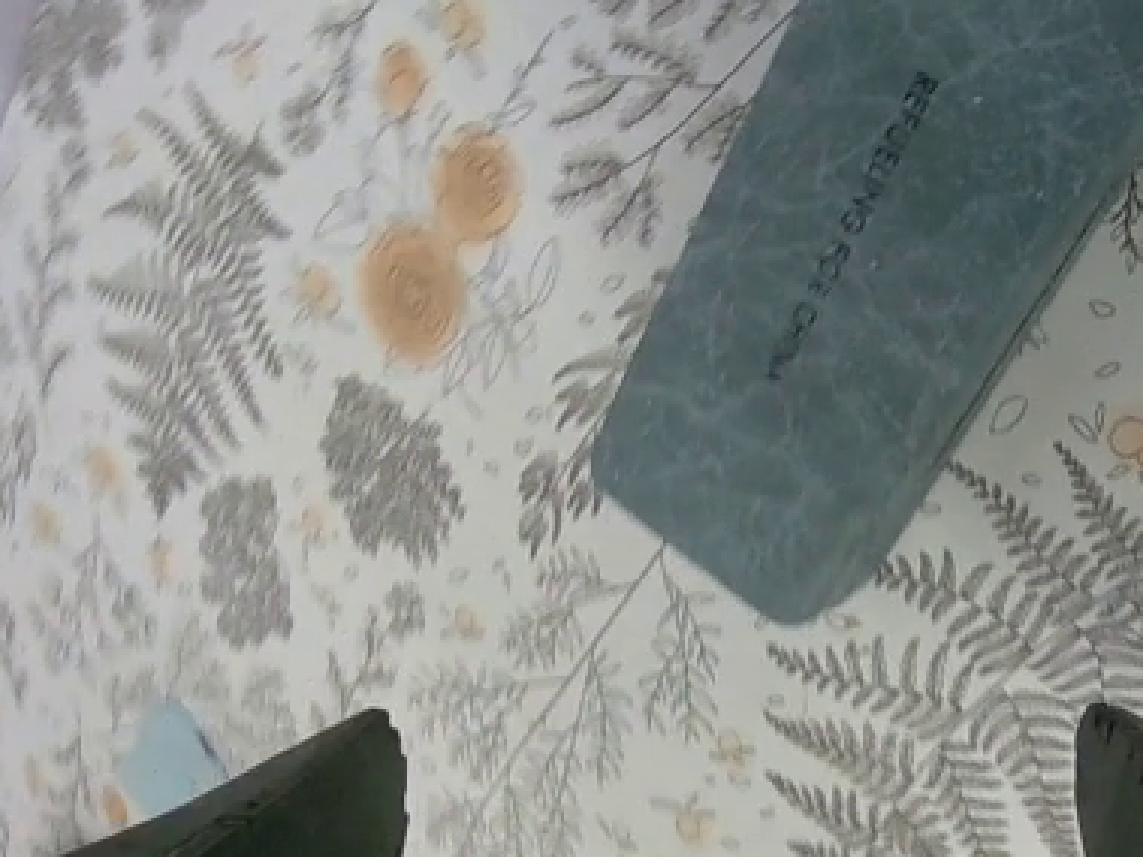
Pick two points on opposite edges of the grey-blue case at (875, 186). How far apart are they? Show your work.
True span ≈ 6.7 cm
Edges: (753, 112), (1047, 290)
Span in pixels = √((1047 − 753)² + (290 − 112)²) = 344 px
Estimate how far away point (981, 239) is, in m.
0.219
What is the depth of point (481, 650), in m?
0.373
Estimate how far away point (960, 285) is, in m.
0.223
